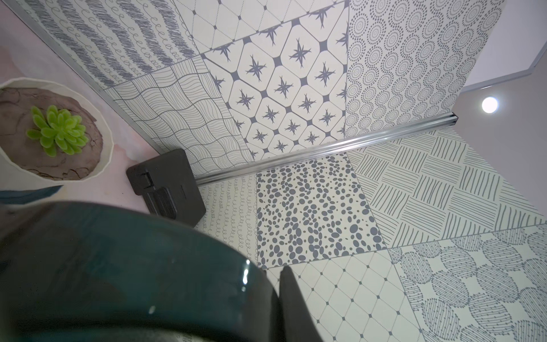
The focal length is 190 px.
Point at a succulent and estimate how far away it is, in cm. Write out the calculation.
Position in the image: (63, 131)
Edge pixels: (53, 156), (62, 109)
Size in pixels = √((62 - 53)² + (156 - 109)²) = 48 px
True size ≈ 6.4 cm
Distance from the camera = focal length × true size / size in pixels = 190 × 6.4 / 48 = 25.3 cm
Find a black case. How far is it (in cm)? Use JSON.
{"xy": [162, 179], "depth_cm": 51.6}
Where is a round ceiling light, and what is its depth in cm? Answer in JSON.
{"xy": [489, 102], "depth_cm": 62.8}
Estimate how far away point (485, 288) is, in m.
0.38
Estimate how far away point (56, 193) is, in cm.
34.2
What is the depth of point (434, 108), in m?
0.62
